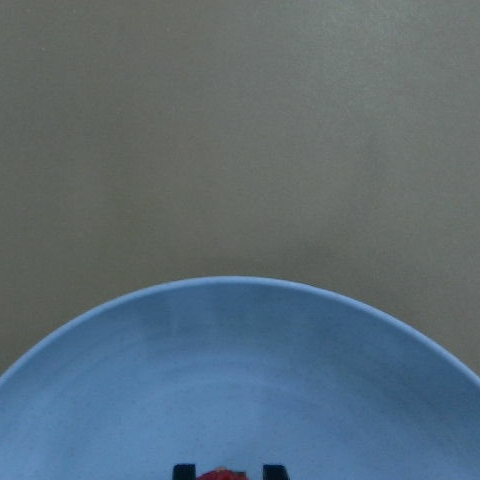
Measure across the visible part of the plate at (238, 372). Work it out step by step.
Physical size ≈ 16.3 cm
Edge pixels: (0, 378), (478, 378)
Size in pixels = 478 - 0 = 478 px
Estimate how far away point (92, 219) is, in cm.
20.5
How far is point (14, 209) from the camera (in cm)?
21.0
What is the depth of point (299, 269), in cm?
19.2
